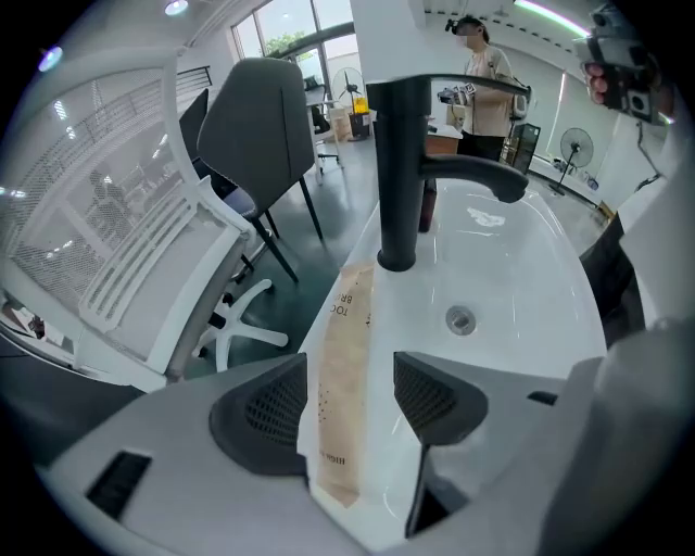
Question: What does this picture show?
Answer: A wrist-style fisheye view shows an open gripper over a white sink with a black faucet and a long beige paper packet, in a room with chairs, fans and a person in the background.

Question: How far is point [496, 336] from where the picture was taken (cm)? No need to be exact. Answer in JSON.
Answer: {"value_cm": 23}

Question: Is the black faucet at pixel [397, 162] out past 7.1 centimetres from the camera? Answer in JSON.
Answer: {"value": true}

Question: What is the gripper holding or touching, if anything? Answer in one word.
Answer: Nothing

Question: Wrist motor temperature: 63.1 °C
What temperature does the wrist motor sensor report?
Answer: The wrist motor temperature is 63.1 °C.

